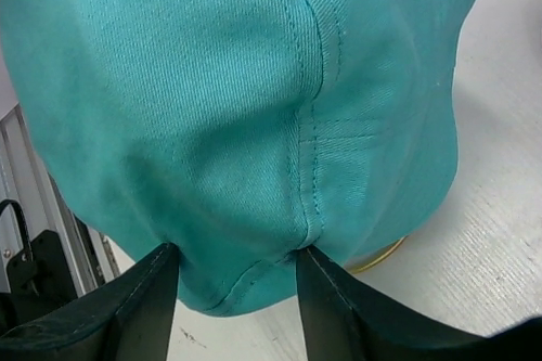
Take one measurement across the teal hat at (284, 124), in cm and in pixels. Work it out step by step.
Actual size: about 17.8 cm
Edges: (28, 124), (454, 124)
Size in the image = 454 - 28 = 426 px
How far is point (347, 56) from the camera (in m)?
0.114
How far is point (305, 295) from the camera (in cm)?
12.7
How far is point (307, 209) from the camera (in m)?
0.129
